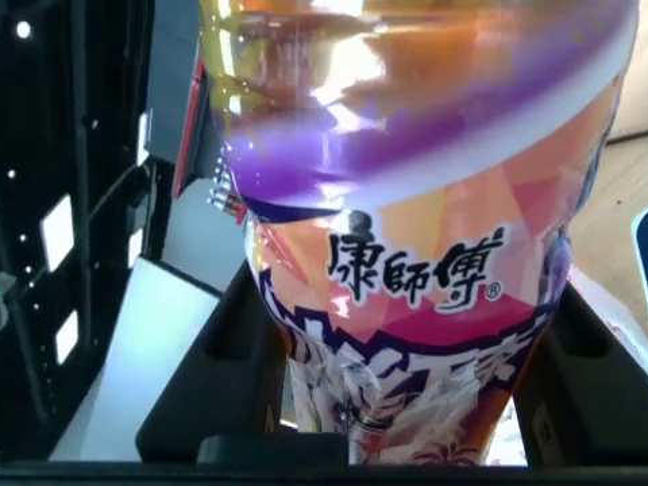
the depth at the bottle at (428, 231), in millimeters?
61 millimeters.
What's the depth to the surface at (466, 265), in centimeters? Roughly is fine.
About 6 centimeters.
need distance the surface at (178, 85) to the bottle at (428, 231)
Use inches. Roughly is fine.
Somewhere around 86 inches.
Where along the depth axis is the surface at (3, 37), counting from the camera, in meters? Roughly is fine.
That's 2.66 meters.
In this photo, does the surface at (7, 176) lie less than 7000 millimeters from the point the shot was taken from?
Yes
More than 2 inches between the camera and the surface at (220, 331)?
Yes
